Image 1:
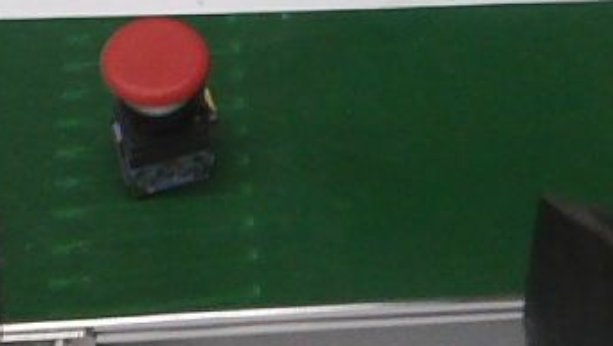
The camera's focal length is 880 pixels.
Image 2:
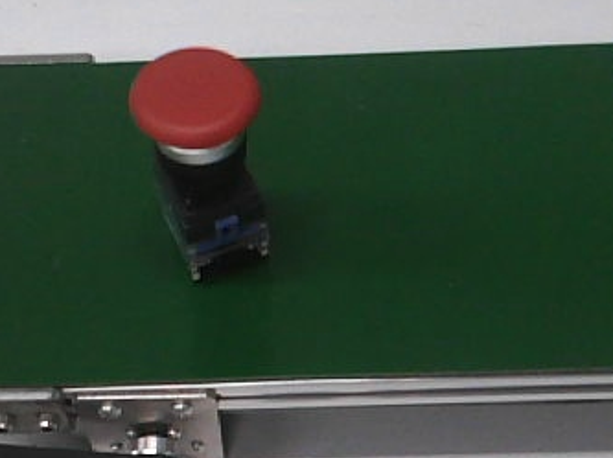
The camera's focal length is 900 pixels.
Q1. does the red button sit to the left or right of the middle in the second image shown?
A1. Left

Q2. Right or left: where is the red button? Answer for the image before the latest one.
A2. Left

